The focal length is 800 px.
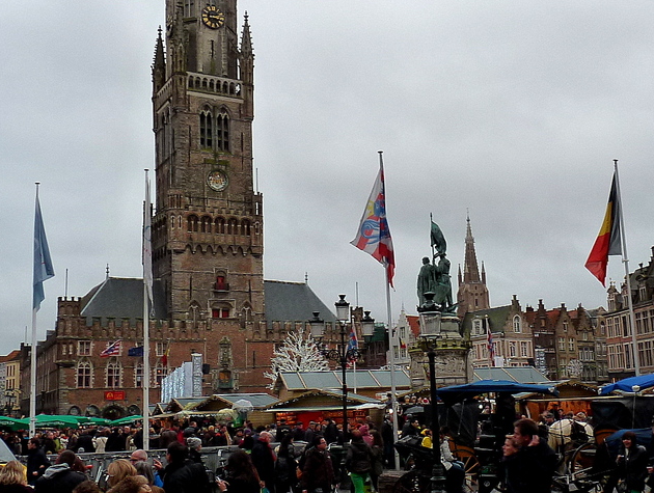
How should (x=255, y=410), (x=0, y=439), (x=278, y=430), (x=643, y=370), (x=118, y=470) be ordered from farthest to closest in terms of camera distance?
(x=643, y=370) > (x=255, y=410) > (x=278, y=430) > (x=0, y=439) > (x=118, y=470)

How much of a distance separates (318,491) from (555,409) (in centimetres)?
990

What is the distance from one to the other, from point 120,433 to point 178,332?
2001 inches

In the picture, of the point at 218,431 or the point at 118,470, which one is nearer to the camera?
the point at 118,470

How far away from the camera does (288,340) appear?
76833 mm

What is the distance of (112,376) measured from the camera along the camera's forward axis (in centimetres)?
7258

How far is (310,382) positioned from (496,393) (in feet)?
79.4

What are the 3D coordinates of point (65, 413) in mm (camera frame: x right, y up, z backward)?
(-22905, -14713, -72267)

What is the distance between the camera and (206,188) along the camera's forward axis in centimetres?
7966

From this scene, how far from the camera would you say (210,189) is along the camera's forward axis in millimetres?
79830

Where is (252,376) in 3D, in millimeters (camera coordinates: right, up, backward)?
(-6972, -12274, -76545)

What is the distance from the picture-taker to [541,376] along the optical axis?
38.4 meters

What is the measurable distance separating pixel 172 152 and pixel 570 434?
6890cm

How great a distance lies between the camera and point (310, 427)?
23.0 metres

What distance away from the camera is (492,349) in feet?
254

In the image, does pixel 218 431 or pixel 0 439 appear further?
pixel 218 431

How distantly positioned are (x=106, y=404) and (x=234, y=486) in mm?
66659

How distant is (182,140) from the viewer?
263ft

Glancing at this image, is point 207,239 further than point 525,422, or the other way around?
point 207,239

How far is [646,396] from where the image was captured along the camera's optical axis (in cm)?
1755

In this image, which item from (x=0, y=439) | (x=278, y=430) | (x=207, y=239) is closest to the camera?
(x=0, y=439)

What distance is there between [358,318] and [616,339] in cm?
2380

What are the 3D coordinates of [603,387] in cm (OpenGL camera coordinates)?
(745, -381, -2124)
